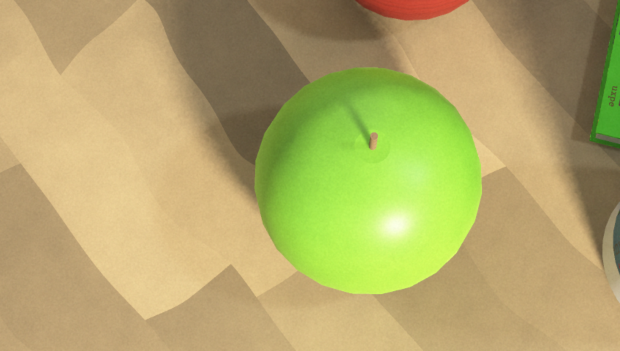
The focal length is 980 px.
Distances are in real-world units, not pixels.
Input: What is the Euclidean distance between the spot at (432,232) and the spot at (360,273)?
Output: Approximately 2.8cm
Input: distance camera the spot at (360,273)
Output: Approximately 32.8cm
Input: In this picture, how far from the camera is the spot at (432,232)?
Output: Approximately 32.3cm
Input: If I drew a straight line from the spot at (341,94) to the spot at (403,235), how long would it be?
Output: Approximately 5.2cm
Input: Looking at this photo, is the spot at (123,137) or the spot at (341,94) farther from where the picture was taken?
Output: The spot at (123,137)
